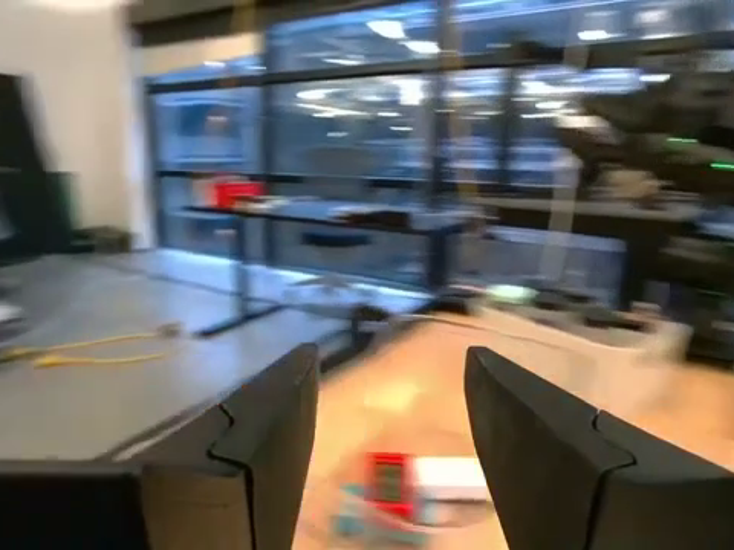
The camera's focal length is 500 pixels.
Operator: What is the distance between the spot at pixel (144, 167) and the spot at pixel (168, 225), measured point to point?
(A) 1 foot
(B) 2 feet
Robot: (B) 2 feet
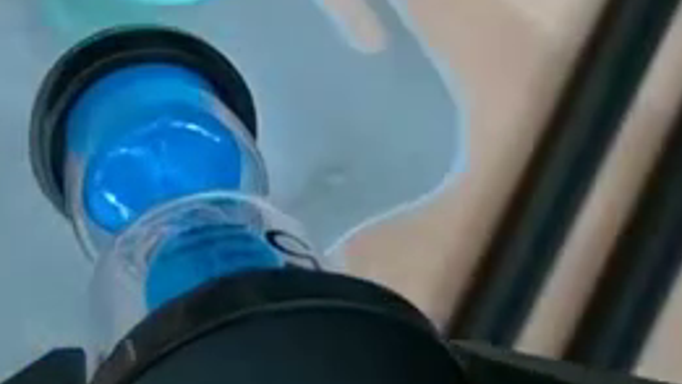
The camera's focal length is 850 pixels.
Operator: What is the distance between the spot at pixel (150, 369) and the spot at pixel (552, 343), measured point to point?
(A) 1 foot
(B) 2 feet
Robot: (A) 1 foot
